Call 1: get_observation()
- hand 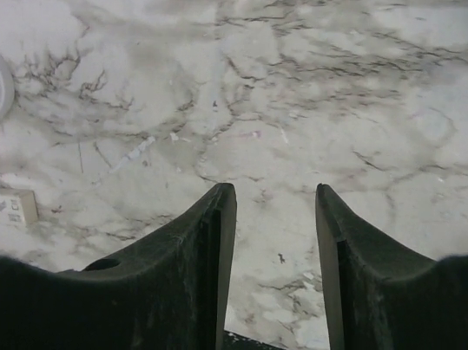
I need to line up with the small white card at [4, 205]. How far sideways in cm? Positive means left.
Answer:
25.7
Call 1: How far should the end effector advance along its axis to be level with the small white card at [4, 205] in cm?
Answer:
9.7
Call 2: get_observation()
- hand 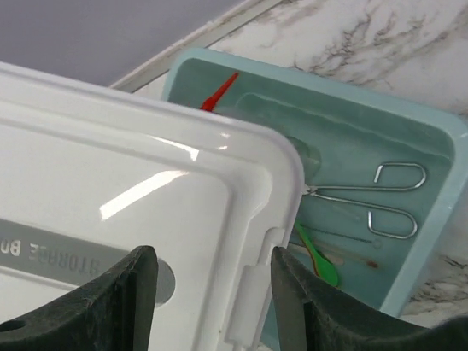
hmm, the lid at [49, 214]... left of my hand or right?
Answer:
left
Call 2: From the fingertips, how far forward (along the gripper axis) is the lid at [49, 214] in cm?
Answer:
5.9
